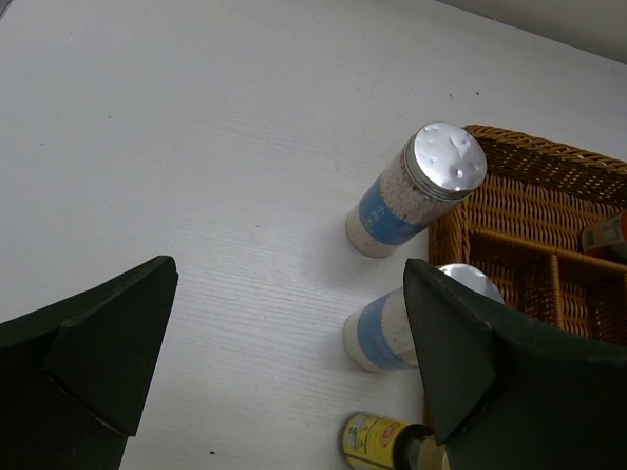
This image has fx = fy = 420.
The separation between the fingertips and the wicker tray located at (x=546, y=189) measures 446 mm.
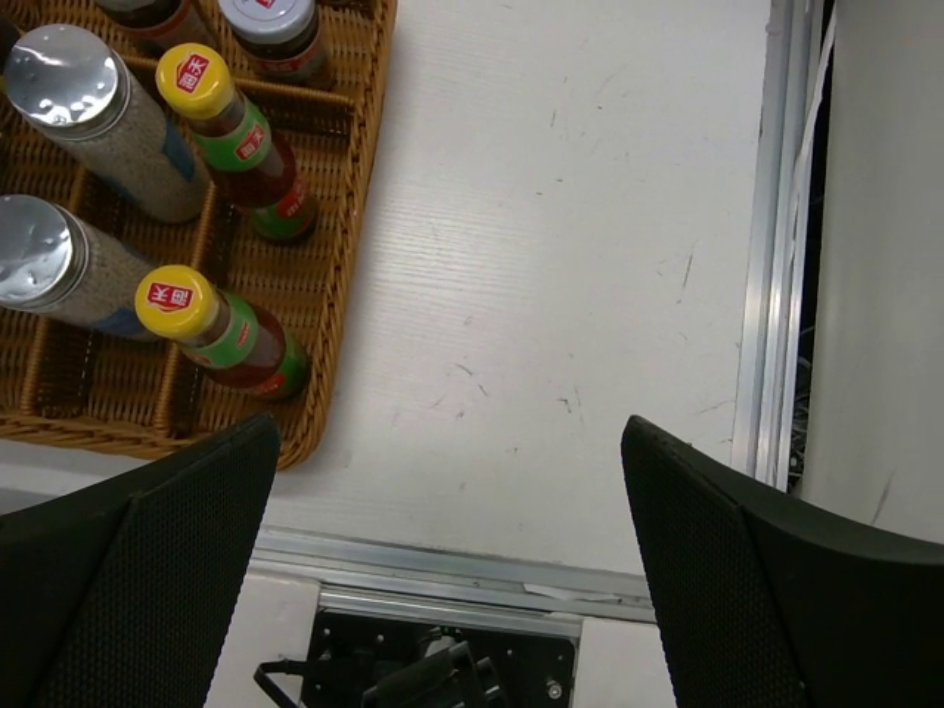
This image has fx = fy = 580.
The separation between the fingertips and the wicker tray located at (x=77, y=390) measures 393 mm.
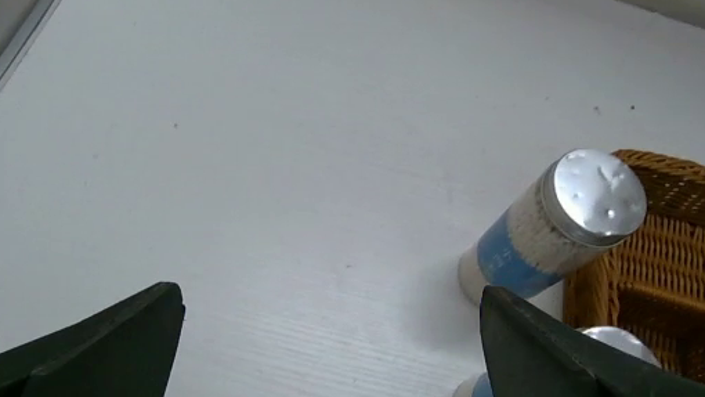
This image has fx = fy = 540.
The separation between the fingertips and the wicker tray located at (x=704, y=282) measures 439 mm.
